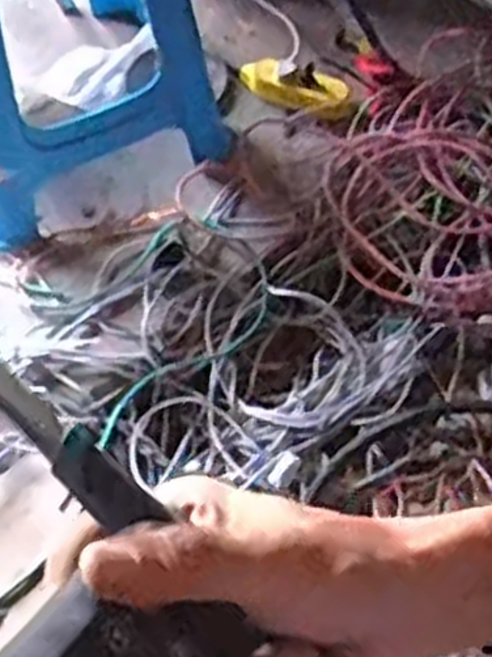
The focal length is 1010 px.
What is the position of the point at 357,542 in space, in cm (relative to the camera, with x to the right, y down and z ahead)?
(3.8, 7.2, 34.5)

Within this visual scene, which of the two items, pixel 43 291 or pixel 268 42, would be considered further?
pixel 268 42

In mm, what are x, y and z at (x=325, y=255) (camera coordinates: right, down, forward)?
(109, -100, 1371)

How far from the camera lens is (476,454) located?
1.235m

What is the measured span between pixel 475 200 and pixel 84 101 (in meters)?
0.630

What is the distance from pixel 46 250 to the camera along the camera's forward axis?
4.553 ft

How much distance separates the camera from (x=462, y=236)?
137.5 cm

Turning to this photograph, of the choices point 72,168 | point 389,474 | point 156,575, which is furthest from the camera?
point 72,168

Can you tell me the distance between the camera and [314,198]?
1406 mm

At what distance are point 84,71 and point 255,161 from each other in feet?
1.122

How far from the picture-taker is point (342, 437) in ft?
4.044

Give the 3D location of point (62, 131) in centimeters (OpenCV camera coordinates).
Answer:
(-23.4, -25.2, 128.2)

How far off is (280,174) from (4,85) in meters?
0.413

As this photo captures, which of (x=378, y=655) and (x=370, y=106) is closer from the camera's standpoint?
(x=378, y=655)

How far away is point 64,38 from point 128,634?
4.861 feet

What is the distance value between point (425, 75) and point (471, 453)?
1.937 feet

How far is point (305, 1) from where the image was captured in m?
1.578

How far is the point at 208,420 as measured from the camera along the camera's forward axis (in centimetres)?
125.9

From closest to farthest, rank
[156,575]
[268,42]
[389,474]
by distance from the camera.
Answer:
[156,575], [389,474], [268,42]

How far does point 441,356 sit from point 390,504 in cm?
20.8

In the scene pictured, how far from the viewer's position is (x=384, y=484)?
1224 mm

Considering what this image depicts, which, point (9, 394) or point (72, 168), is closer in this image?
point (9, 394)

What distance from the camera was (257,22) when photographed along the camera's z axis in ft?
5.235
